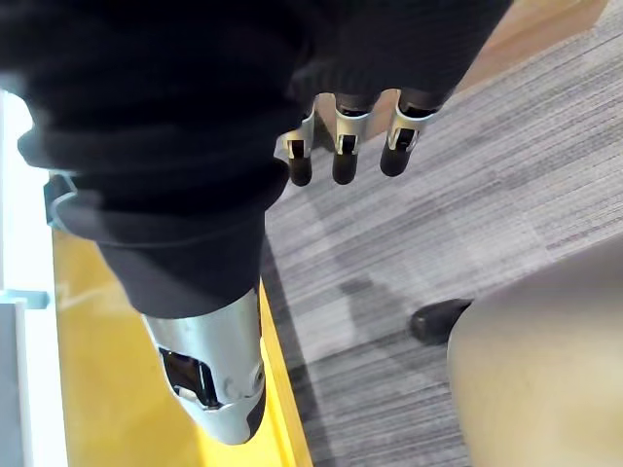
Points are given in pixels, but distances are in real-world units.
Q1. Measure the straight-line distance from the spot at [595, 141] to the spot at [402, 268].
A1. roughly 38.2 centimetres

Q2. What's the straight distance from the spot at [286, 175] over to the spot at [557, 66]?
A2. roughly 74.0 centimetres

Q3. farther from camera: the spot at [557, 66] or the spot at [242, 315]?
A3. the spot at [557, 66]

